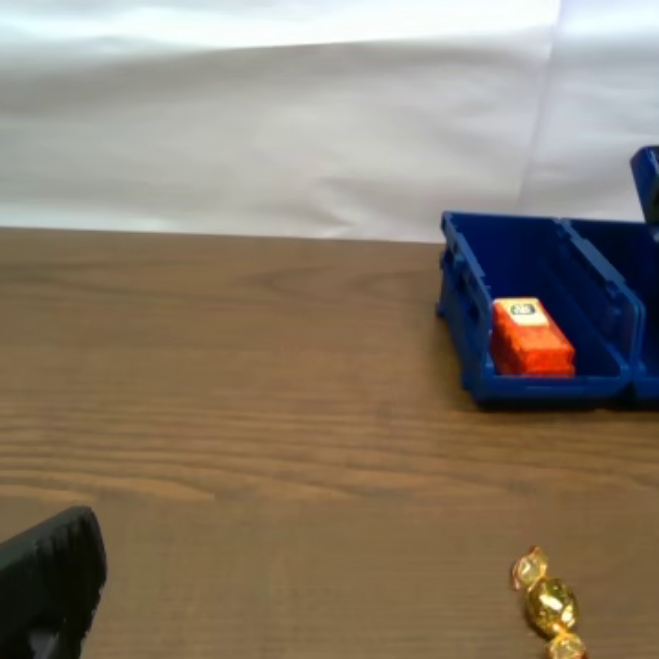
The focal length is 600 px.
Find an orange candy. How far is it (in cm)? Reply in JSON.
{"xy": [529, 345], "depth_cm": 38.9}
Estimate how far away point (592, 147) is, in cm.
58.6
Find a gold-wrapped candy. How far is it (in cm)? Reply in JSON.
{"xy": [550, 601], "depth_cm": 26.6}
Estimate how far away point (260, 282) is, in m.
0.530
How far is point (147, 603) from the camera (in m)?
0.264
